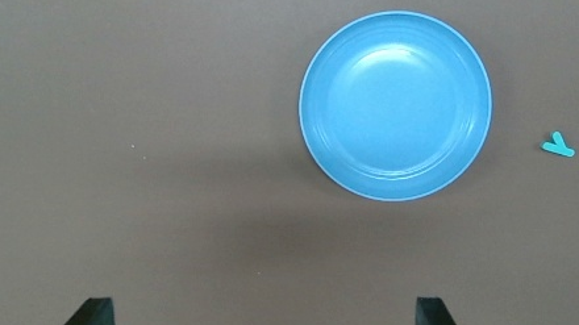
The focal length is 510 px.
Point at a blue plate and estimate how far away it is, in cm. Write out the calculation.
Pixel: (395, 91)
Opposite edges: (300, 106), (491, 106)
Apparent size = 491 - 300 = 191 px
Actual size ≈ 19.5 cm
Depth = focal length × actual size / apparent size = 510 × 19.5 / 191 = 52.1 cm
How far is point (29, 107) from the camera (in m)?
0.57
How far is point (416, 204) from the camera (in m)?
0.56
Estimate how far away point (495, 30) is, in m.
0.53
